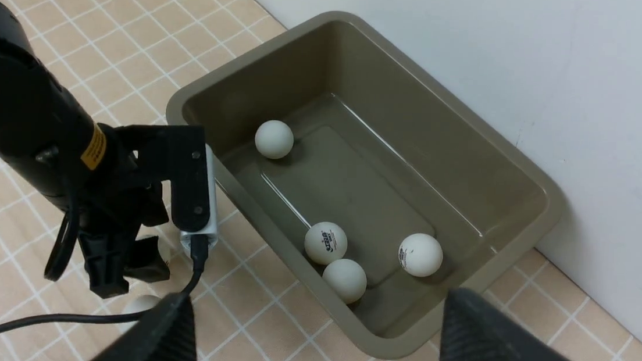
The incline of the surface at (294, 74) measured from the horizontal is 79 deg.
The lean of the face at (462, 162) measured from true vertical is 10 deg.
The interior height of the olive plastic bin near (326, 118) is 90 millimeters.
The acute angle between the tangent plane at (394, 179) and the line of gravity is 89 deg.
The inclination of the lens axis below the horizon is 58 deg.
